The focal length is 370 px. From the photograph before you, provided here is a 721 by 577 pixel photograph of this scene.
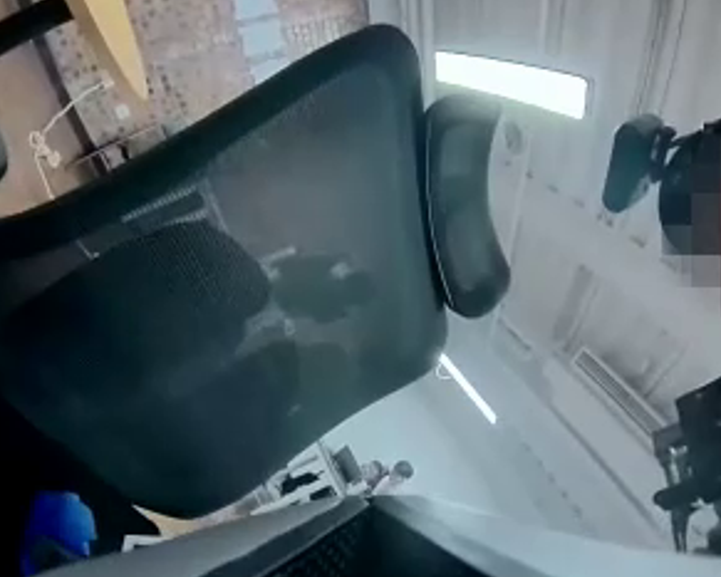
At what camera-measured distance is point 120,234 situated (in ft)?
0.890

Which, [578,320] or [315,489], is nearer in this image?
[578,320]

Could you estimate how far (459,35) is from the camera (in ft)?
7.328

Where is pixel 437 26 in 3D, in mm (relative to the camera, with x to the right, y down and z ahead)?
(549, -1876, 2347)

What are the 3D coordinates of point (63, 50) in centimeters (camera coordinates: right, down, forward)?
(-169.4, -138.9, 160.7)

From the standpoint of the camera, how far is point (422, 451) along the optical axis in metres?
3.767

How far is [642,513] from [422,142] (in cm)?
311.2

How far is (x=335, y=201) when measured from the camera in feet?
1.348

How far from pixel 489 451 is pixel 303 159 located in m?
4.129

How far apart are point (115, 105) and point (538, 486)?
476.8 cm

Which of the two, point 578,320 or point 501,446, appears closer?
point 578,320

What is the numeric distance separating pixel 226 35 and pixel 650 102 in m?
2.444

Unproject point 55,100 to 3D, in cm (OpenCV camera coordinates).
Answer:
(-173.3, -109.9, 166.5)

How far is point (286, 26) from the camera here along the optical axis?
7.136 feet

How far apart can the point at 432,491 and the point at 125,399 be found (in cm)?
389.9

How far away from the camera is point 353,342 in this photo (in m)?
0.506

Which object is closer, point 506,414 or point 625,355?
point 625,355

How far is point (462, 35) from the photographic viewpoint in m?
2.217

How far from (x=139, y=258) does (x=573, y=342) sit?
2962mm

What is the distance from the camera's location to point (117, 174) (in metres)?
0.254

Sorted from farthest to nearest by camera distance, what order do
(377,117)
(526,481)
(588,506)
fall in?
1. (526,481)
2. (588,506)
3. (377,117)

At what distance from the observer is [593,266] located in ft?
6.657

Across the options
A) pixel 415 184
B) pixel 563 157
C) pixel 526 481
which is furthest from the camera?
pixel 526 481
